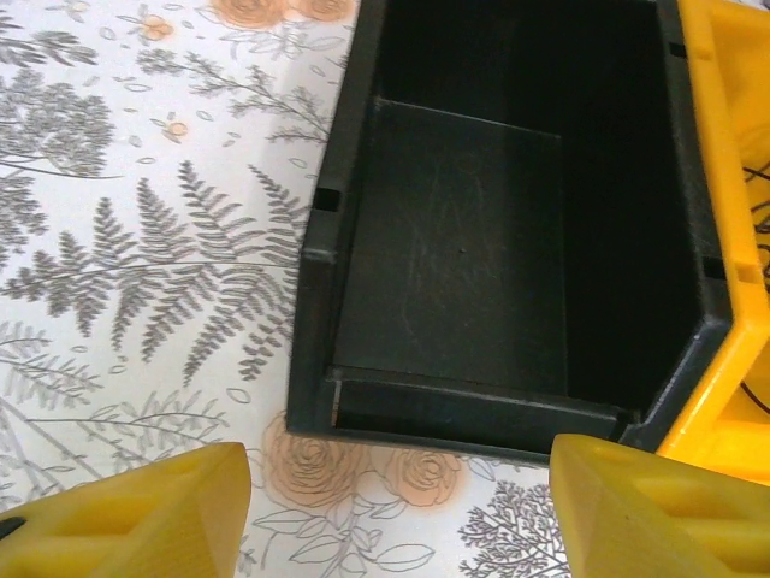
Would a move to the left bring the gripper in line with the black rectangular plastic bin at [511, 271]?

No

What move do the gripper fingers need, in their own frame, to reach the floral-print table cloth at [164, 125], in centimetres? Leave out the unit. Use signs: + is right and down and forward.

(-10.8, -4.6, +16.0)

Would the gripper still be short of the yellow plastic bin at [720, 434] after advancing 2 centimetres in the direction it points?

Yes

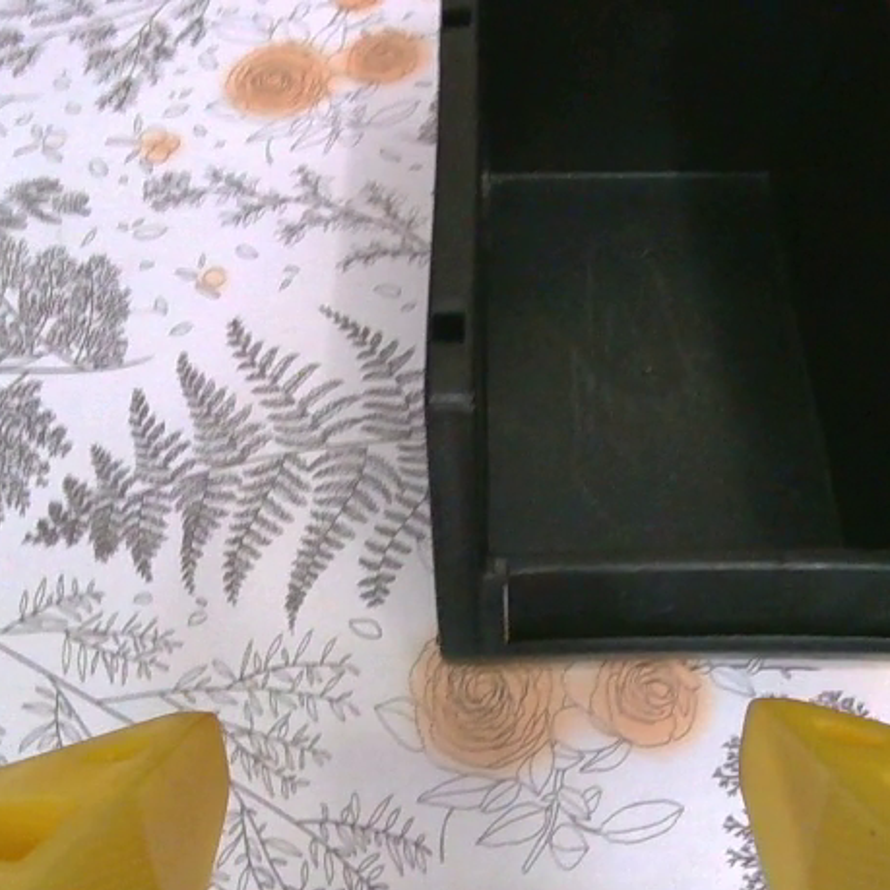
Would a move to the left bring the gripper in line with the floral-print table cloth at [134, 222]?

Yes

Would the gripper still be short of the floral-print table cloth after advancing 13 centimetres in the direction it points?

Yes

